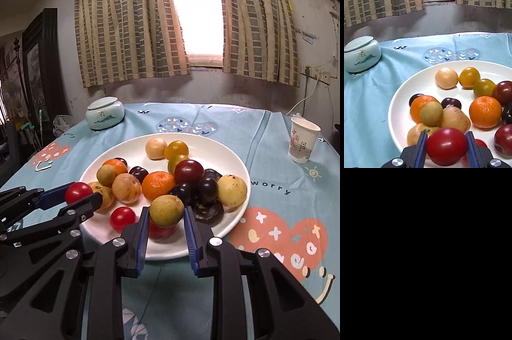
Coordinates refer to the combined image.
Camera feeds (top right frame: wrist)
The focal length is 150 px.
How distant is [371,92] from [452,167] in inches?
9.50

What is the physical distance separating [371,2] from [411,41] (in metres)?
0.549

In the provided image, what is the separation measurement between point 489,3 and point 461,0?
0.172 m

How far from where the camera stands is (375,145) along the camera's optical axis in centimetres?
19.5

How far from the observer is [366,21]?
868 millimetres

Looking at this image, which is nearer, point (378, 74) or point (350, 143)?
point (350, 143)

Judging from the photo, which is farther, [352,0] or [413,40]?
[352,0]

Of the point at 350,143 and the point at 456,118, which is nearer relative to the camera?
the point at 456,118

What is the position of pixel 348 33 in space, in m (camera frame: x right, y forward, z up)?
(-0.666, 1.021, 0.423)

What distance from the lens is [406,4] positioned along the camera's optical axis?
822 millimetres

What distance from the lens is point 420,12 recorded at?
94.4 centimetres

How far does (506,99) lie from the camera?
17.5cm

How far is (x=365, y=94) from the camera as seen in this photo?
0.306 m

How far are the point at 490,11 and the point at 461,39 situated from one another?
0.642 m

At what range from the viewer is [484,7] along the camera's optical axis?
0.884m

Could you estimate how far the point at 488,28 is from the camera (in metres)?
0.970

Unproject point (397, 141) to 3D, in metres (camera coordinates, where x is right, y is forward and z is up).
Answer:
(-0.037, 0.159, -0.066)

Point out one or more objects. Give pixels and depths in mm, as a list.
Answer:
- white plate [398,113]: 214 mm
- red tomato [446,146]: 94 mm
- blue tablecloth [346,127]: 228 mm
